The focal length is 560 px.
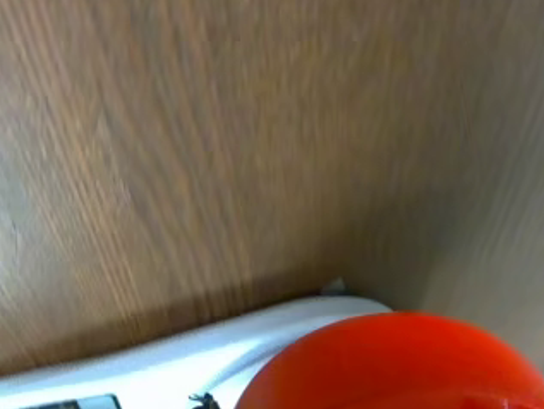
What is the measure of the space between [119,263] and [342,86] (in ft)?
0.36

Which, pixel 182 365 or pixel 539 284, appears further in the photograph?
pixel 539 284

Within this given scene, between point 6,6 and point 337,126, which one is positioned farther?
point 337,126

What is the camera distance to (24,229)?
0.19 m

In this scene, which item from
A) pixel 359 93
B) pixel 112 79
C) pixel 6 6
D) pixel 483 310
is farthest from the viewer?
pixel 483 310

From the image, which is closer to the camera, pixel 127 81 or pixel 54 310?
pixel 127 81

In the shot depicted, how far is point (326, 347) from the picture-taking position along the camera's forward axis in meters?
0.09

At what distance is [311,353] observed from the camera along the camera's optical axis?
0.09 m

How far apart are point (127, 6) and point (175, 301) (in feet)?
0.45

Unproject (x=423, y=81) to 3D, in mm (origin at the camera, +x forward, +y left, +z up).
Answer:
(217, -57, 46)

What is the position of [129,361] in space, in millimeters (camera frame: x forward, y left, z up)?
(238, 63, -69)

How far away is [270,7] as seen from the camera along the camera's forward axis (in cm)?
17.2

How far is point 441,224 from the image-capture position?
29.0 centimetres

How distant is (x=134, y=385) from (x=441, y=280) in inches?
7.40

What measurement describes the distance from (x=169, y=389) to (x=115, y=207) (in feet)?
0.32

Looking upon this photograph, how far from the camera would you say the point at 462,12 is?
0.664ft

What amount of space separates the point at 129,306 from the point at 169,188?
0.07m

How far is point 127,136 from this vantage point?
0.596 ft

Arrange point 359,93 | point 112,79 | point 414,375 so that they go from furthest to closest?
point 359,93, point 112,79, point 414,375

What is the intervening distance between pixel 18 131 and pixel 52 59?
26 mm

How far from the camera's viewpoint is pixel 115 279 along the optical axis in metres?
0.22

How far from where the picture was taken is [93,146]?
17.9 cm

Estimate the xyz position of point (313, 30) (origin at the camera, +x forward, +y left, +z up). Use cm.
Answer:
(18.3, -1.3, 5.5)
